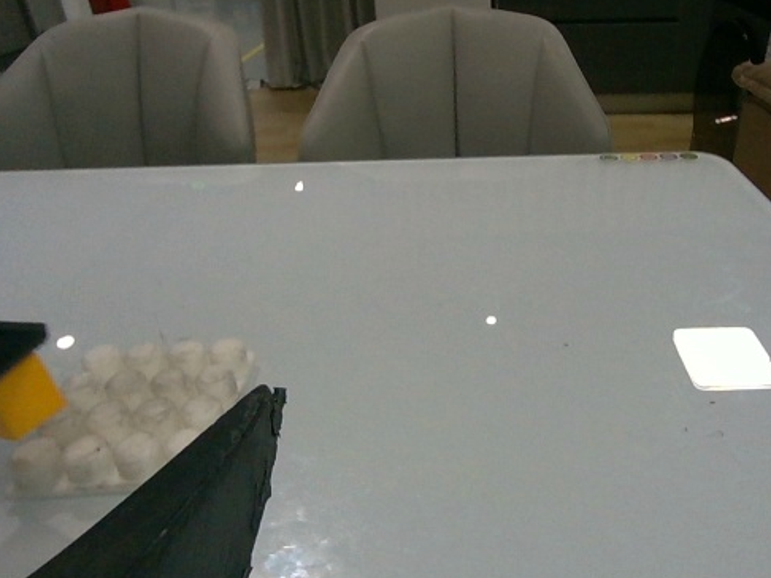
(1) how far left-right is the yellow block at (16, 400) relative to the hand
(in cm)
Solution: Left: 25.1 centimeters.
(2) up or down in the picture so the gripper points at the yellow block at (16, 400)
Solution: Down.
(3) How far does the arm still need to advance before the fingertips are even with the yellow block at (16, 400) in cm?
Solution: 17.7 centimeters.
